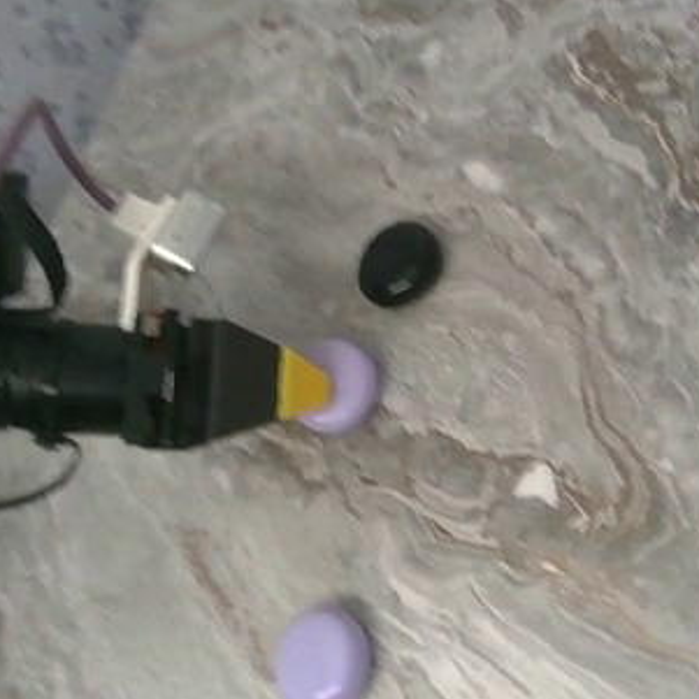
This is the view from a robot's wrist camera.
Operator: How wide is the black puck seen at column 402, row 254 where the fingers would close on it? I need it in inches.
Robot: 1.9in
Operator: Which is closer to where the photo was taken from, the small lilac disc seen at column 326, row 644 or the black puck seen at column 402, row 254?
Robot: the small lilac disc
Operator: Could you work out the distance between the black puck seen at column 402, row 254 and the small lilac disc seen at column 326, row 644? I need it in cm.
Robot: 20.0cm
